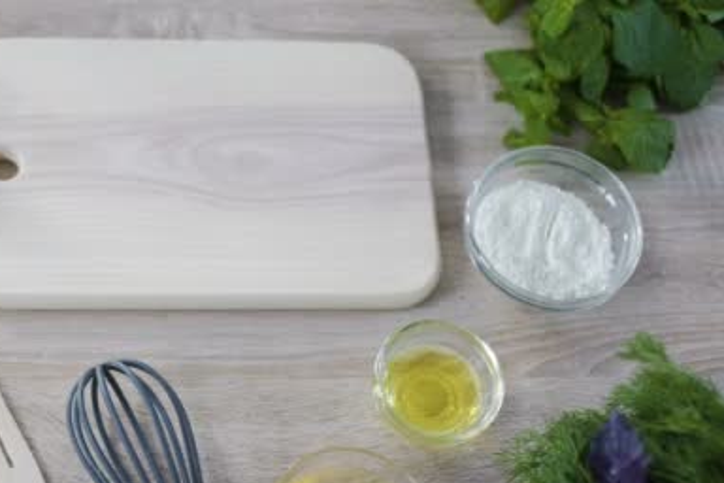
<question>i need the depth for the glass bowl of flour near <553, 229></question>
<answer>109.9 centimetres</answer>
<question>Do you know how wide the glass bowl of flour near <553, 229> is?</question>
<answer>10.9 centimetres</answer>
